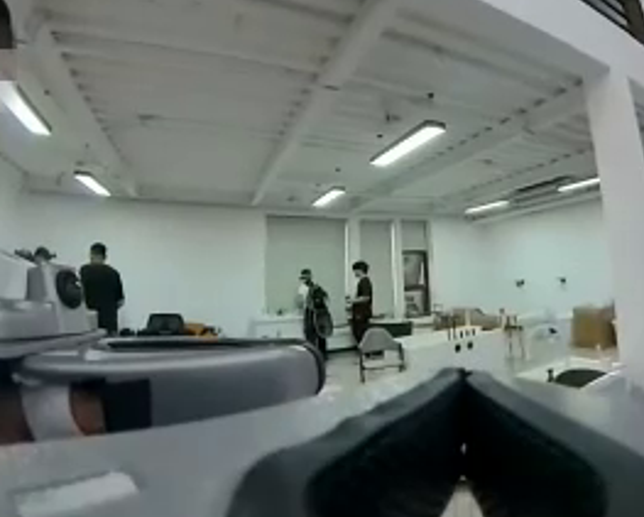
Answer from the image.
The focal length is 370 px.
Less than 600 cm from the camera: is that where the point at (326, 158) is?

yes

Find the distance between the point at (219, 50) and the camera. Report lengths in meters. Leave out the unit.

2.263

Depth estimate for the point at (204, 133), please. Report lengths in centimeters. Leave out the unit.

364.9

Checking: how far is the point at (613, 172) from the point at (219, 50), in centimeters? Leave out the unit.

263.8

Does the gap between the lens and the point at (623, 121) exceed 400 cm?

no

